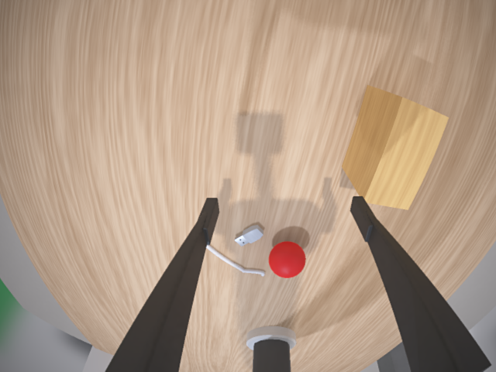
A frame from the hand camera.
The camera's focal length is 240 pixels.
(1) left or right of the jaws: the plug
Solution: Left.
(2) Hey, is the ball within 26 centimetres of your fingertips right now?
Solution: Yes.
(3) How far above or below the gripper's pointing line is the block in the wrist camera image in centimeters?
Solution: Up 3.3 centimetres.
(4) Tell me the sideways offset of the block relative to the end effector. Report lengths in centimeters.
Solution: Right 7.0 centimetres.
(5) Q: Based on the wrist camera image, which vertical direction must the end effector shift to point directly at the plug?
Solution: Down.
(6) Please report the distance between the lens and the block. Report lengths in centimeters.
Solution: 14.2 centimetres.
